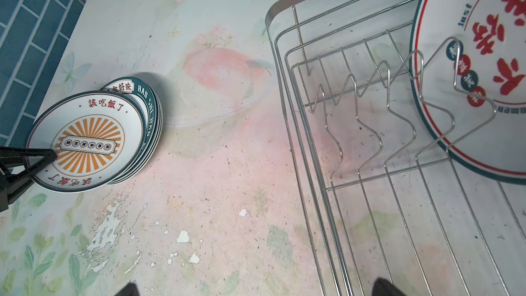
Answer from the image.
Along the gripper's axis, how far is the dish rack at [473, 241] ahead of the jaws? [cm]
Estimated 11.9 cm.

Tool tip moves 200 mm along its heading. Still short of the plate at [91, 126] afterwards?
yes

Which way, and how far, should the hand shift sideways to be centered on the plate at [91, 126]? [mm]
Estimate: 285 mm left.

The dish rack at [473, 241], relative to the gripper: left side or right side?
Right for the dish rack at [473, 241].

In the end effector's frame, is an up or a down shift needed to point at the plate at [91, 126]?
Move down.

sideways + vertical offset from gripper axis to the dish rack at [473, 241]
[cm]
Go 23.4 cm right and 9.4 cm down.

